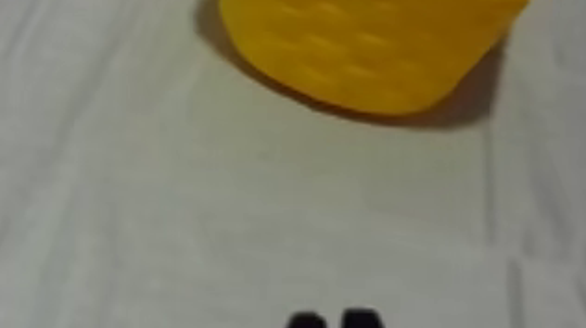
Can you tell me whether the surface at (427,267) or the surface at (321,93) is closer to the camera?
The surface at (427,267)
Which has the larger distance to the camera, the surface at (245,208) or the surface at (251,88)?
The surface at (251,88)
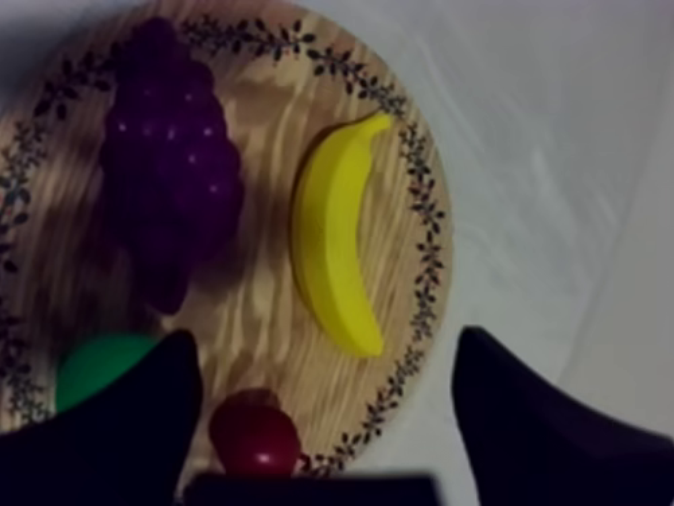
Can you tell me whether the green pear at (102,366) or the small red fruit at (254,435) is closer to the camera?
The green pear
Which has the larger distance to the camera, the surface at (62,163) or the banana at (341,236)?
The banana at (341,236)
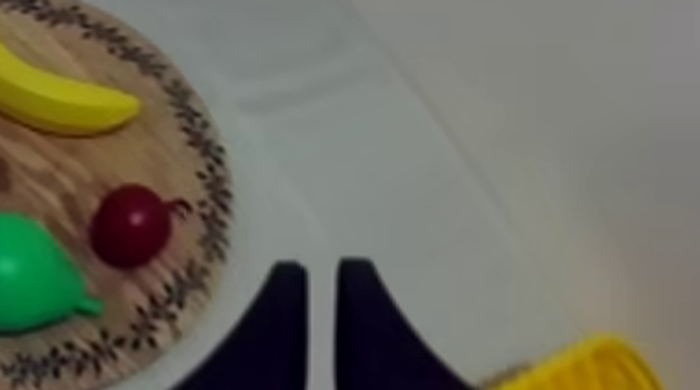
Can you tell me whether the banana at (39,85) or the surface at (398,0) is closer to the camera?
The banana at (39,85)
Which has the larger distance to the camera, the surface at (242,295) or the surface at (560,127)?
The surface at (560,127)
